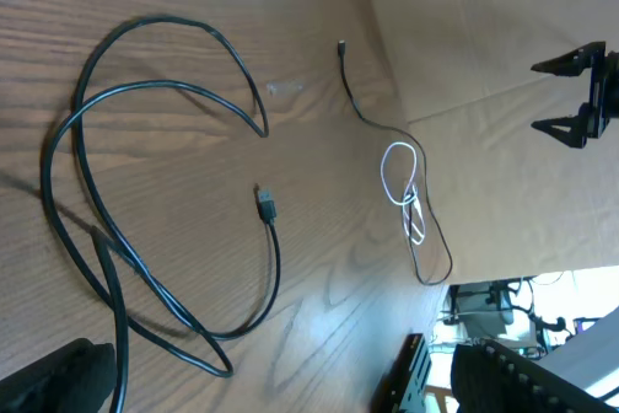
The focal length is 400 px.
How far forward until the jaws are level with the black USB plug at x=265, y=207 in inches? Just the number.
11.6
Please say if the black USB plug at x=265, y=207 is on the left or right of the tool.
left
